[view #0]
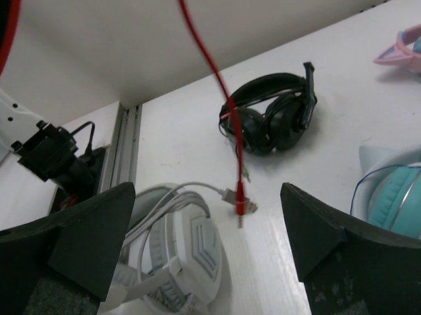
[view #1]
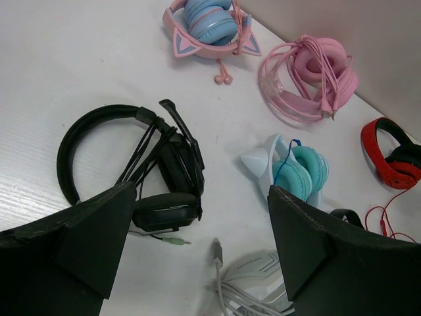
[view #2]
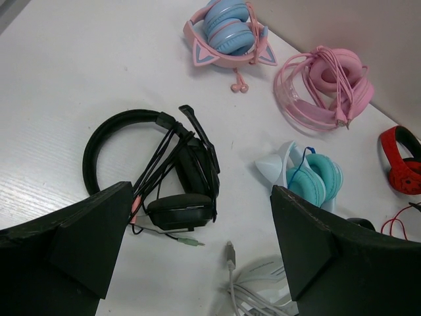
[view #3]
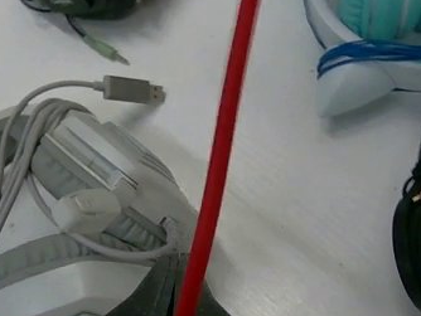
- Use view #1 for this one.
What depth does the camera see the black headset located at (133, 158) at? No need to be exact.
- The black headset located at (133, 158) appears at a camera distance of 348 millimeters.
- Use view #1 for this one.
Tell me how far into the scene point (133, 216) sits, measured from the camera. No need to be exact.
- Point (133, 216) is at a depth of 303 millimeters.
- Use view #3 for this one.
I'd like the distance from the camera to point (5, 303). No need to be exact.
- The z-distance from the camera to point (5, 303) is 234 millimeters.
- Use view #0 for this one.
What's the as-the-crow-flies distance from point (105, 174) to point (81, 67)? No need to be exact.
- Point (105, 174) and point (81, 67) are 315 millimeters apart.
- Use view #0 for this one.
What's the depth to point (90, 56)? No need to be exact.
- Point (90, 56) appears at a camera distance of 634 millimeters.
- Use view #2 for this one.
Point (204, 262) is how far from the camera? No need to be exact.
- The z-distance from the camera to point (204, 262) is 386 millimeters.
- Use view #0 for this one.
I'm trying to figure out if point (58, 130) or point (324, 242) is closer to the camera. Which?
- Depth-wise, of point (58, 130) and point (324, 242), the nearer is point (324, 242).
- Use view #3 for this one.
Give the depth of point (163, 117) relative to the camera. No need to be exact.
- Point (163, 117) appears at a camera distance of 383 millimeters.
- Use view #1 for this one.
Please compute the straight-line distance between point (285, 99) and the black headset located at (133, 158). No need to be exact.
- distance from point (285, 99) to the black headset located at (133, 158) is roughly 310 millimeters
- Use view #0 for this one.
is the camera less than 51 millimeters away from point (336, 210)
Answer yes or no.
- No.
